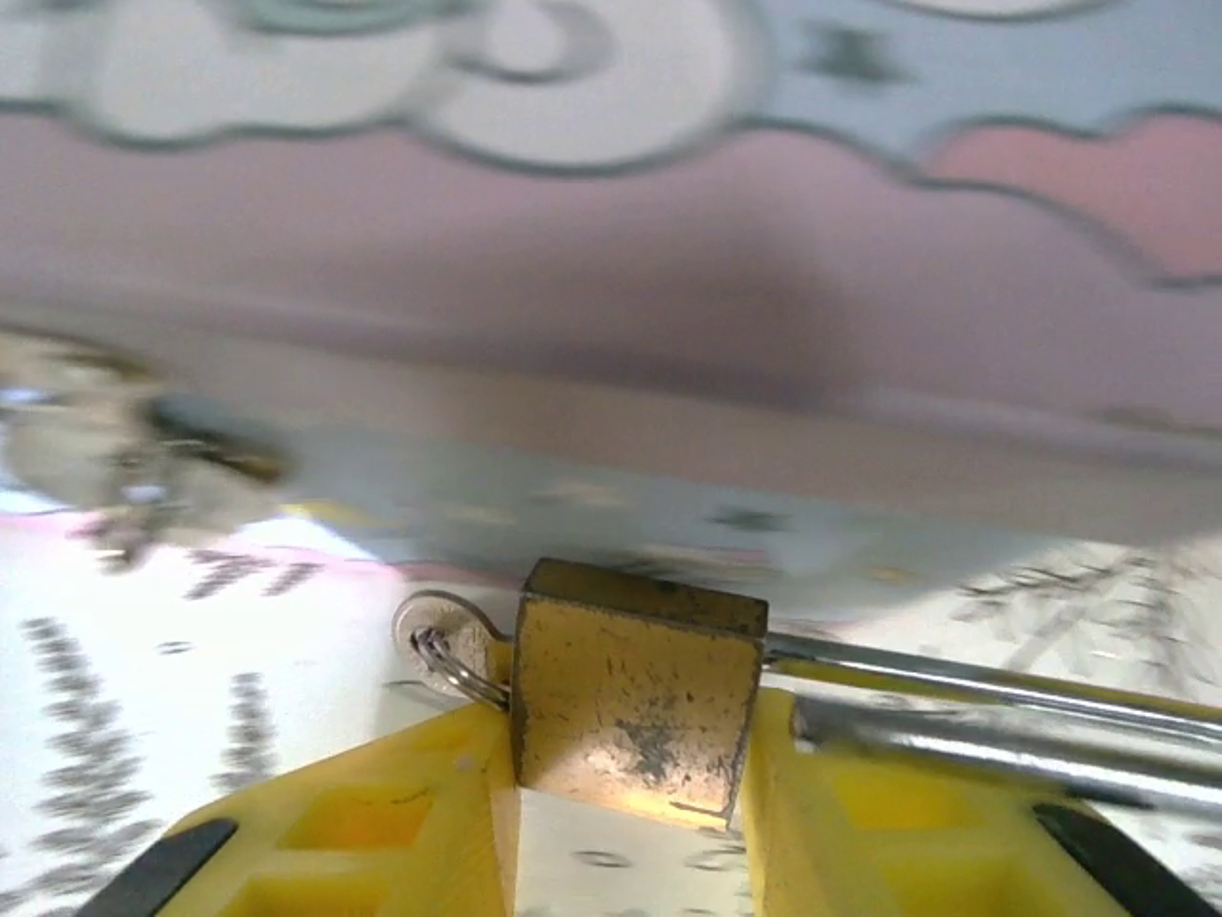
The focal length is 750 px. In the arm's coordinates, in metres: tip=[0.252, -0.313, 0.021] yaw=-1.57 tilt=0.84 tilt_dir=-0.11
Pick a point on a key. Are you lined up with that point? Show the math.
Key: at (432, 627)
Going straight down, the gripper lands at: (631, 732)
Gap right in the image ≈ -0.027 m
Gap up in the image ≈ 0.014 m
Image right, in the arm's axes = (cos(yaw), sin(yaw)) = (cos(-1.57), sin(-1.57)) = (0.001, -1.000)
Image up, in the arm's axes = (-sin(yaw), cos(yaw)) = (1.000, 0.001)
Move = gap right * image right + gap up * image up = -0.027 * (0.001, -1.000) + 0.014 * (1.000, 0.001) = (0.014, 0.027) m
Goal = tip + move = (0.252, -0.313) + (0.014, 0.027) = (0.266, -0.286) m
Distance to move = sqrt(0.014^2 + 0.027^2) = 0.030 m
Lined up (within 0.02 m)? 0.030 >= 0.02, so no
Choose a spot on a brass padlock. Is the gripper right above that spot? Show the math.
Brass padlock: at (636, 684)
Going straight down, the gripper lands at: (631, 732)
Gap right in the image ≈ -0.001 m
Gap up in the image ≈ 0.005 m
Image right, in the arm's axes = (cos(yaw), sin(yaw)) = (cos(-1.57), sin(-1.57)) = (0.001, -1.000)
Image up, in the arm's axes = (-sin(yaw), cos(yaw)) = (1.000, 0.001)
Move = gap right * image right + gap up * image up = -0.001 * (0.001, -1.000) + 0.005 * (1.000, 0.001) = (0.005, 0.001) m
Goal = tip + move = (0.252, -0.313) + (0.005, 0.001) = (0.257, -0.312) m
Distance to move = sqrt(0.005^2 + 0.001^2) = 0.005 m
Lined up (within 0.02 m)? 0.005 < 0.02, so yes
